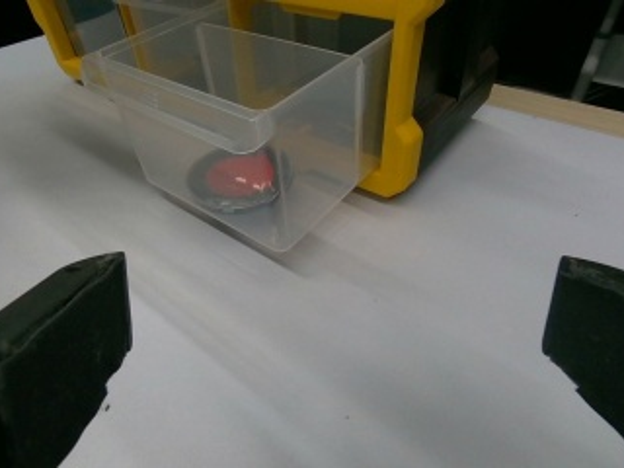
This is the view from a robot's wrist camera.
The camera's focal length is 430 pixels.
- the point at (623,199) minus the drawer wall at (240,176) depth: 7 centimetres
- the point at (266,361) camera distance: 20 centimetres
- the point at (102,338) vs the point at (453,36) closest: The point at (102,338)
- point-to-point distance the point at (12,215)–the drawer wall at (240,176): 18 centimetres
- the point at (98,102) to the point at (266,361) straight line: 32 centimetres
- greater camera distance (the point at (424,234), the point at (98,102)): The point at (98,102)
